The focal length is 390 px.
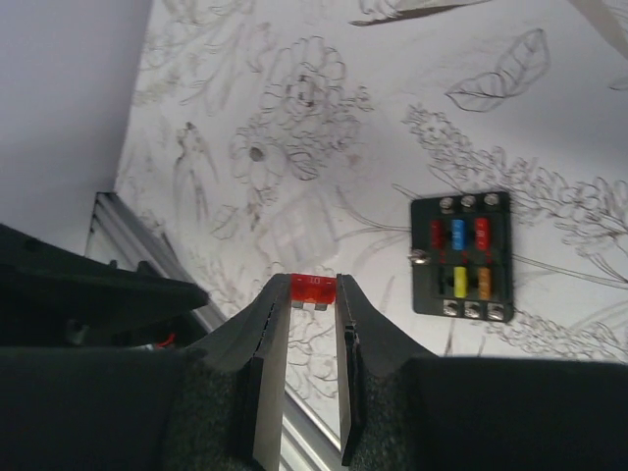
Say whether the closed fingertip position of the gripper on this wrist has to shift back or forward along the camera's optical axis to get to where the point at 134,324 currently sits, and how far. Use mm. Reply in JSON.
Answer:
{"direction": "forward", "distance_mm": 55}

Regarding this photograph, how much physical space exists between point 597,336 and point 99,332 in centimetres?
28.2

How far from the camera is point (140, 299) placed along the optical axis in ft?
0.612

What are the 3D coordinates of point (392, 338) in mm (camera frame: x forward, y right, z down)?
(86, 17, 22)

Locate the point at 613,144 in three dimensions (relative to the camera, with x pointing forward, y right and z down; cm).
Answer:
(21.4, 16.6, -5.2)

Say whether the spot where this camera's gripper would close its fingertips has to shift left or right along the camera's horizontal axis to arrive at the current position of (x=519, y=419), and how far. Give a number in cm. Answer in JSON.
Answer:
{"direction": "right", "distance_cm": 2.2}

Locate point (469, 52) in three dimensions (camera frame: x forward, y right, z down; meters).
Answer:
(0.266, 0.106, -0.129)

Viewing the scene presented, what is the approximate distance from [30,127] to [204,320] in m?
0.395

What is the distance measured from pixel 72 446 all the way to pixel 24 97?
674mm

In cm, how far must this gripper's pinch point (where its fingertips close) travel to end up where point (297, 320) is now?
23.5

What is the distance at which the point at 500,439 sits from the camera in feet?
0.099

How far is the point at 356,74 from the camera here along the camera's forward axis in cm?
32.8

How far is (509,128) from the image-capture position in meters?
0.249

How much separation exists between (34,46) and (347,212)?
1.641 ft

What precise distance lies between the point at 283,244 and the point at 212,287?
0.135m

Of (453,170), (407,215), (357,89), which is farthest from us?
(357,89)

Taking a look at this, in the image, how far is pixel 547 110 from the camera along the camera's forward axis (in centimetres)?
23.5

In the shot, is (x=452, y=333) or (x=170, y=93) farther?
(x=170, y=93)

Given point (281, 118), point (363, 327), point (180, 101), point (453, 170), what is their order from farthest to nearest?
point (180, 101) > point (281, 118) > point (453, 170) > point (363, 327)

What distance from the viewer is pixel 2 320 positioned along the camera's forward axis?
0.178m

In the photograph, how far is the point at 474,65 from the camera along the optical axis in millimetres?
264

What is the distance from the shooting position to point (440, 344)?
281mm

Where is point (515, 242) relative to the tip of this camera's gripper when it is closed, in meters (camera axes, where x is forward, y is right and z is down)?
(0.099, 0.134, -0.015)

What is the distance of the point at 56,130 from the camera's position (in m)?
0.584

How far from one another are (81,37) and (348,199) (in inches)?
19.00

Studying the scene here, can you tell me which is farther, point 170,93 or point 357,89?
point 170,93

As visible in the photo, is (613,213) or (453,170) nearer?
(613,213)
